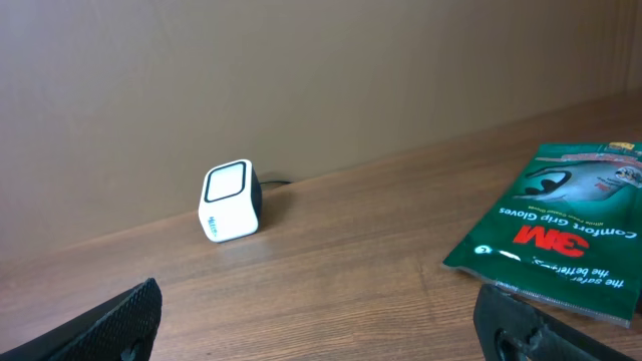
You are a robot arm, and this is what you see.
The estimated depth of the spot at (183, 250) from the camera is 0.535m.
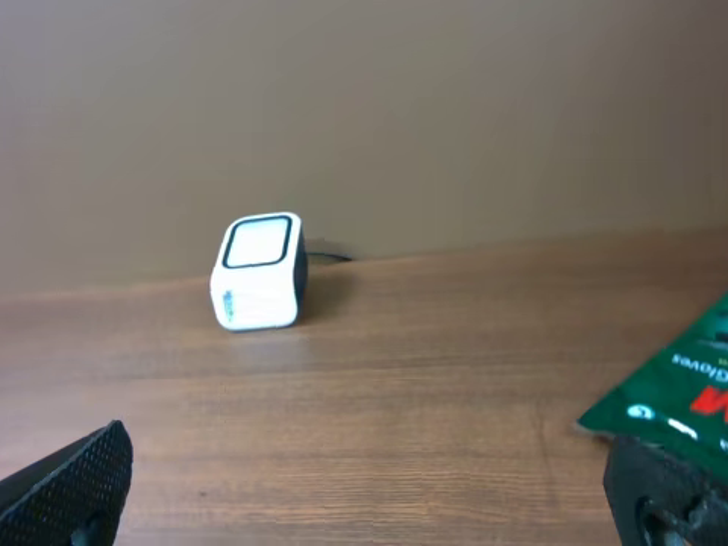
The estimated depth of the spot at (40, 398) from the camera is 0.466m.
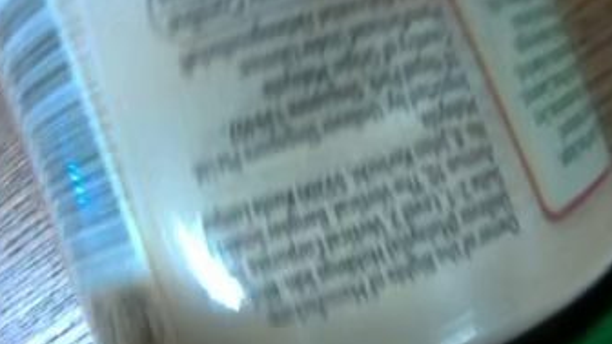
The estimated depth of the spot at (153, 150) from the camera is 0.064m.
